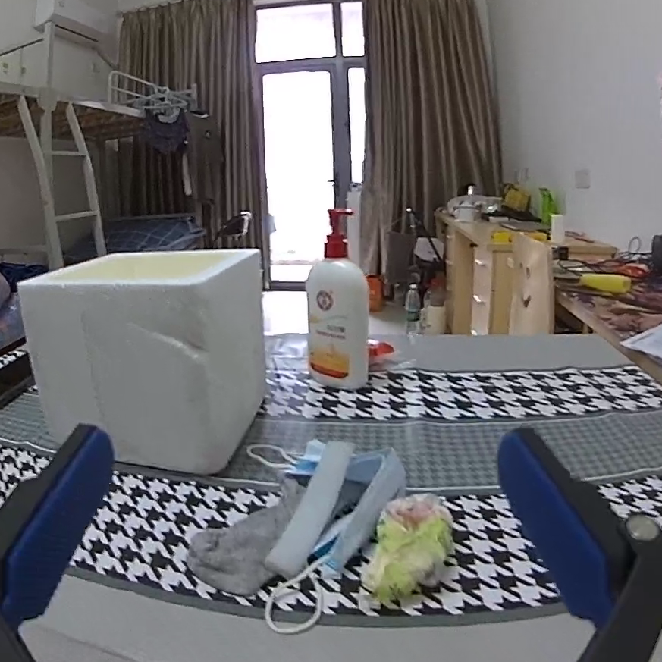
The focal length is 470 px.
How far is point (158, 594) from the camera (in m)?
0.225
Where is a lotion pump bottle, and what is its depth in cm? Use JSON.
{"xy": [338, 322], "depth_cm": 48.5}
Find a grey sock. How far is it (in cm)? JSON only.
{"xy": [240, 546], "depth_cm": 24.9}
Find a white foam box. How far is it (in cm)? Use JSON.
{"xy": [152, 360], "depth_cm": 32.7}
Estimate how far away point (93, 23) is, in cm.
317.8
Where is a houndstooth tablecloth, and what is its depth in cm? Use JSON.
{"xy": [494, 394], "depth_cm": 46.9}
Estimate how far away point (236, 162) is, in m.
3.749
